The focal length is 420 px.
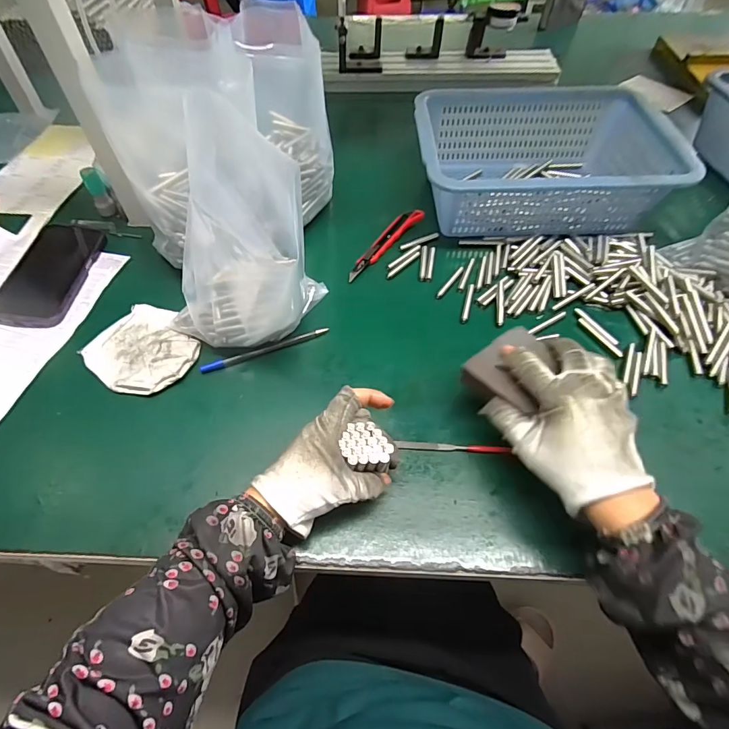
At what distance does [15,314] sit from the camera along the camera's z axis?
0.46 meters

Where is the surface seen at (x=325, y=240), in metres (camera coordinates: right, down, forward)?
(-0.059, -0.178, 0.615)

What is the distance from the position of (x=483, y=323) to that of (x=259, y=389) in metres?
0.26

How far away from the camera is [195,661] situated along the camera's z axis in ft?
0.80

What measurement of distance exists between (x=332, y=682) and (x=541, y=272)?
19.89 inches

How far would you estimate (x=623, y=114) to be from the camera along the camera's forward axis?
2.049ft

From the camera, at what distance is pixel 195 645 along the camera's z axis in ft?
0.80

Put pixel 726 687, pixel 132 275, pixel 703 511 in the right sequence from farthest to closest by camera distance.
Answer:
pixel 132 275 → pixel 703 511 → pixel 726 687

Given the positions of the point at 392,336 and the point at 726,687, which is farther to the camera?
the point at 392,336

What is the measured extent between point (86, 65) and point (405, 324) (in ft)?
1.43

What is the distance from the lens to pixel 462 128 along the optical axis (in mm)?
651

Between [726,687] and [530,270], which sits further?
[530,270]

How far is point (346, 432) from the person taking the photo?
32.9 centimetres

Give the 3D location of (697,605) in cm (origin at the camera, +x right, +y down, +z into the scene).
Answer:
(19.6, 14.3, 25.1)

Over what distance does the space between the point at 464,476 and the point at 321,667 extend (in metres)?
0.25

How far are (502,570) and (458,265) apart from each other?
356 mm

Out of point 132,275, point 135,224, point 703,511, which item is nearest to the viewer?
point 703,511

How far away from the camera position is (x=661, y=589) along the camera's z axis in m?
0.26

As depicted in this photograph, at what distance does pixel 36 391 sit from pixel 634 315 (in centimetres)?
65.2

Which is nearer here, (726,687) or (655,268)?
(726,687)

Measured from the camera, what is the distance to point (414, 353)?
0.46 meters

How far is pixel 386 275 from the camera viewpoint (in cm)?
52.5

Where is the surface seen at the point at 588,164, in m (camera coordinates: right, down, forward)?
(0.335, -0.299, 0.676)
